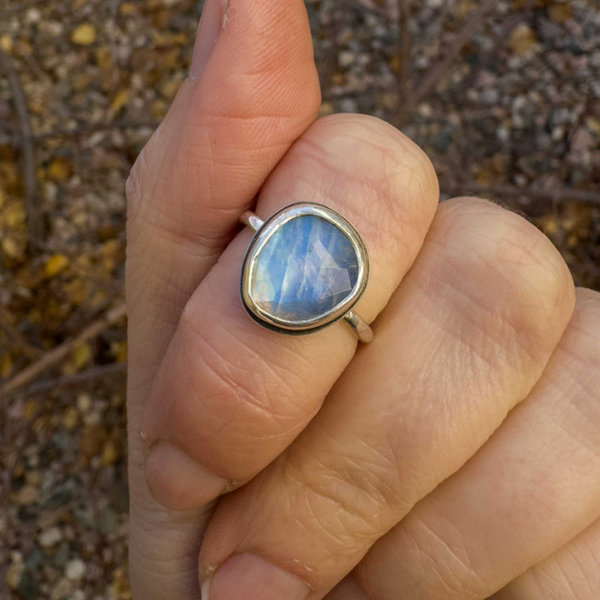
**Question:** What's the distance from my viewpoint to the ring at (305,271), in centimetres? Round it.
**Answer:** Maybe 12 centimetres.

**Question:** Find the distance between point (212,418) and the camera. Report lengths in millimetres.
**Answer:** That's 120 millimetres.

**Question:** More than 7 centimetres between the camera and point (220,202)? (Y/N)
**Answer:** Y.

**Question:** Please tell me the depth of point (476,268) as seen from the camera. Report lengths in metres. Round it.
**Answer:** I'd estimate 0.13 metres.

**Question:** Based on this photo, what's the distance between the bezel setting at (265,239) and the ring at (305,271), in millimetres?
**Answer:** Estimated: 6 millimetres.

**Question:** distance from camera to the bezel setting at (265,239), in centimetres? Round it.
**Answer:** About 12 centimetres.

